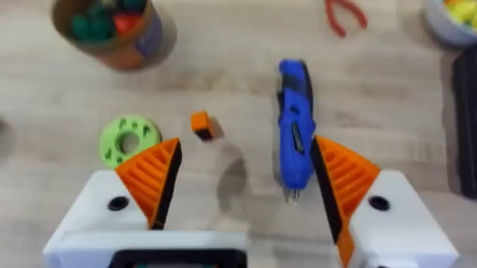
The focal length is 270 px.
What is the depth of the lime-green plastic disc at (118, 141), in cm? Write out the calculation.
True span ≈ 8.8 cm
Edges: (99, 152), (152, 122)
Apparent span = √((152 − 99)² + (152 − 122)²) = 61 px
Depth = focal length × true span ÷ apparent span = 270 × 8.8 ÷ 61 = 39.0 cm
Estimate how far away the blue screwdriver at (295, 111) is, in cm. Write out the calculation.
True span ≈ 21.0 cm
Edges: (294, 59), (298, 198)
Apparent span = √((298 − 294)² + (198 − 59)²) = 139 px
Depth = focal length × true span ÷ apparent span = 270 × 21.0 ÷ 139 = 40.8 cm
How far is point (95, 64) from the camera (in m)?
0.467
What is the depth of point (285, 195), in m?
0.405
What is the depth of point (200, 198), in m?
0.407
